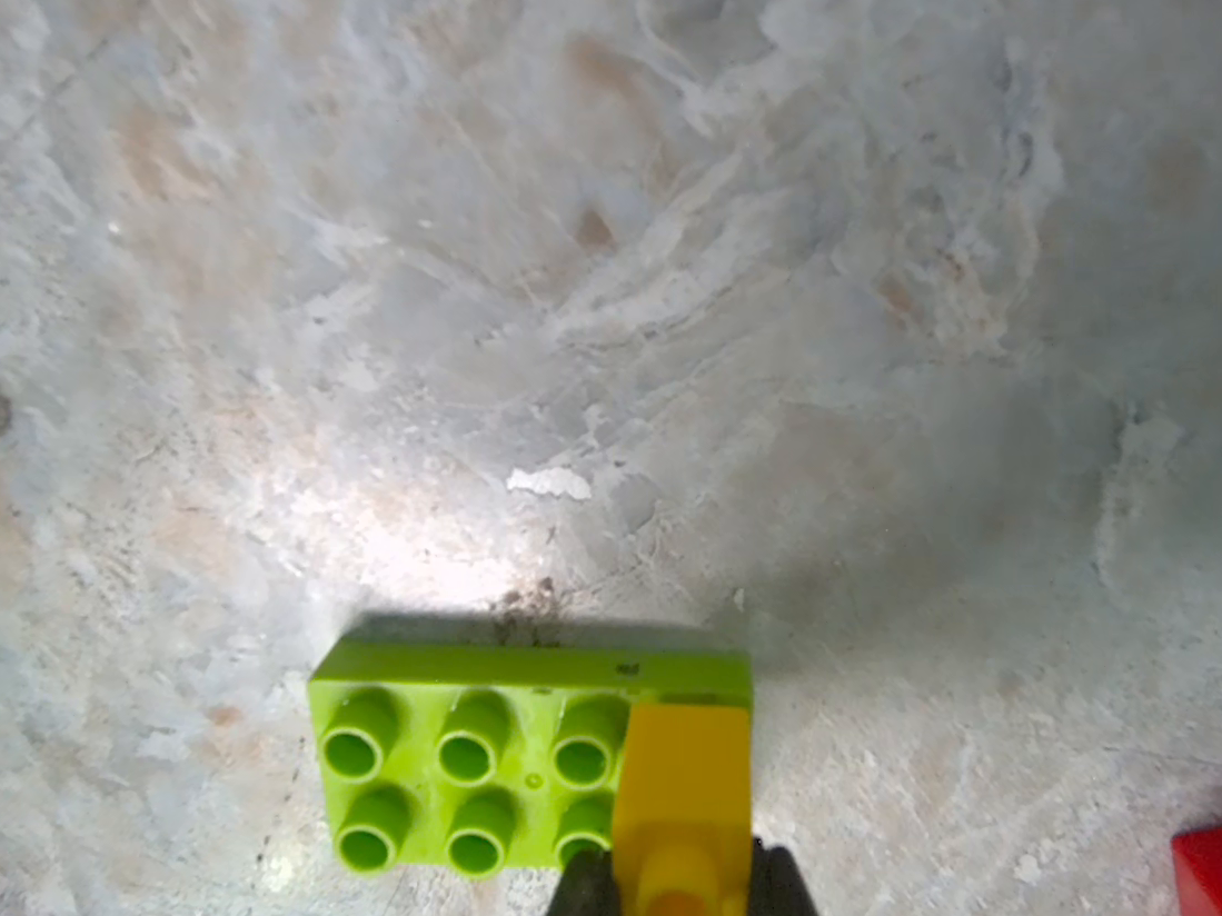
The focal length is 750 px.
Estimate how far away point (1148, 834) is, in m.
0.123
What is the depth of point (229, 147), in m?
0.090
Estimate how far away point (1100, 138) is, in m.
0.089
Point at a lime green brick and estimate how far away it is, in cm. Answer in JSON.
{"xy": [466, 742], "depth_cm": 10.5}
